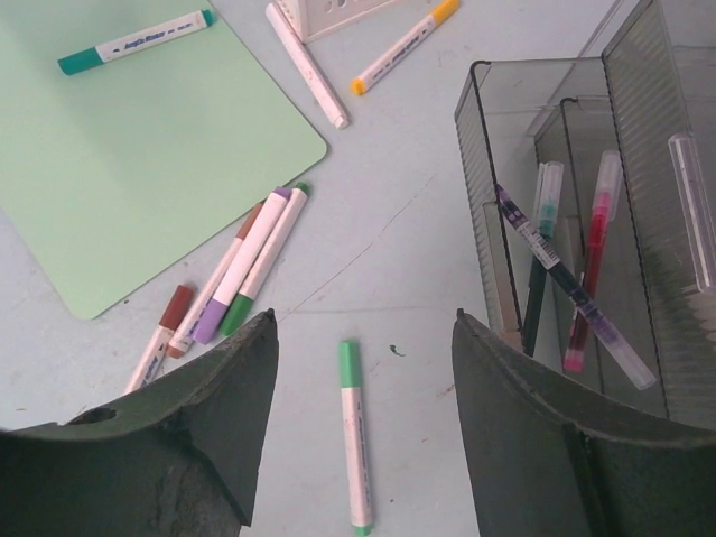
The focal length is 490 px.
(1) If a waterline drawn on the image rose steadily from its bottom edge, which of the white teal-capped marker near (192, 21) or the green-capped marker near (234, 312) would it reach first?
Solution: The green-capped marker
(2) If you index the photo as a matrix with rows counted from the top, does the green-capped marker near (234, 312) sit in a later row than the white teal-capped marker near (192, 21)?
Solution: Yes
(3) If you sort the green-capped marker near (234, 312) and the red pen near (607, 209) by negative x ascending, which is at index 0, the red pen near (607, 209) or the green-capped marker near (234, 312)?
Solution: The red pen
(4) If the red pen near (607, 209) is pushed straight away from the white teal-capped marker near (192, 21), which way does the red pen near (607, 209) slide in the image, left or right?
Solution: Right
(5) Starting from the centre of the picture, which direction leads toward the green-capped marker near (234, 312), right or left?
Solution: Left
